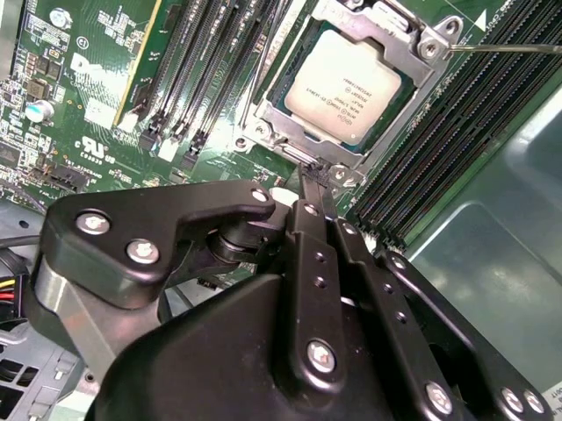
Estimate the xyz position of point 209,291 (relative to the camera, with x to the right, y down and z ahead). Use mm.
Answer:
(-46, 55, 228)

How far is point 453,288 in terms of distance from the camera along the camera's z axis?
0.565 ft

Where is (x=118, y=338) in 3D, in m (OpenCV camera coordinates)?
(-0.030, 0.024, 0.064)

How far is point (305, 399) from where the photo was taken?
0.059 m

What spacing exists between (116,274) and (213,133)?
12.0 cm

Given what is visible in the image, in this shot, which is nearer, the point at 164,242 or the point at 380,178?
the point at 164,242

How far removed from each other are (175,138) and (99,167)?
0.053 meters

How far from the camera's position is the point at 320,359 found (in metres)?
0.063

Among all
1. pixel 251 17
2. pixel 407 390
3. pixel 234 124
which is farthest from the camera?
pixel 234 124

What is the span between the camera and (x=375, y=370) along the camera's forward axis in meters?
0.076

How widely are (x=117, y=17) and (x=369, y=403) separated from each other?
0.557ft

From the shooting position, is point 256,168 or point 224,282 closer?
point 256,168

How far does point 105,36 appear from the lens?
0.152m

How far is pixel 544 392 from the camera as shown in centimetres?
11.8

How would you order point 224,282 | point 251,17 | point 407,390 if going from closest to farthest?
point 407,390
point 251,17
point 224,282

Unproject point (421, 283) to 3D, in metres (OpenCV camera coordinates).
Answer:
(0.046, 0.025, 0.113)

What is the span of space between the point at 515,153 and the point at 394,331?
145mm

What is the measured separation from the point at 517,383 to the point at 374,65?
12.7 cm

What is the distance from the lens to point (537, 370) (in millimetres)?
123

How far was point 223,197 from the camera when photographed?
103 mm

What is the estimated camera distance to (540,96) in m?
0.166

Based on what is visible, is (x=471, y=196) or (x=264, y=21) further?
(x=471, y=196)
